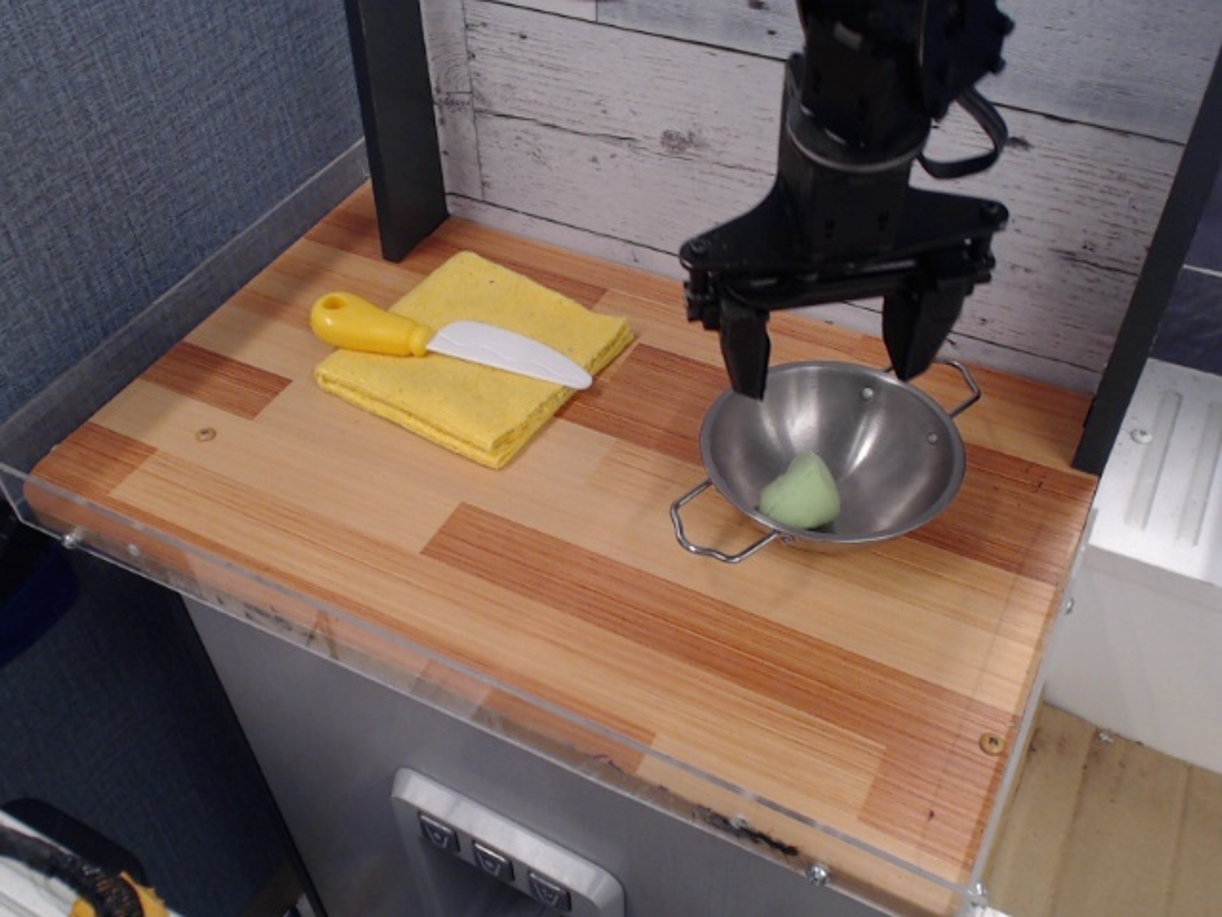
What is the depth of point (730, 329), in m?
0.37
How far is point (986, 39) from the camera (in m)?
0.30
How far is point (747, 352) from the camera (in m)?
0.38
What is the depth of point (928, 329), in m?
0.39
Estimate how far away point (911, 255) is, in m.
0.38
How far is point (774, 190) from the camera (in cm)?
37.5
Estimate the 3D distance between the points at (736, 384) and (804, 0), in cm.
13.4
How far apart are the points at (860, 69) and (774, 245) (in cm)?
7.1
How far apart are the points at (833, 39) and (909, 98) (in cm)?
2.7
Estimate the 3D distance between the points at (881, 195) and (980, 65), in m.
0.04
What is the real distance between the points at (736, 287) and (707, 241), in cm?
1.8
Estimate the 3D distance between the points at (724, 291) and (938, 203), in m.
0.07
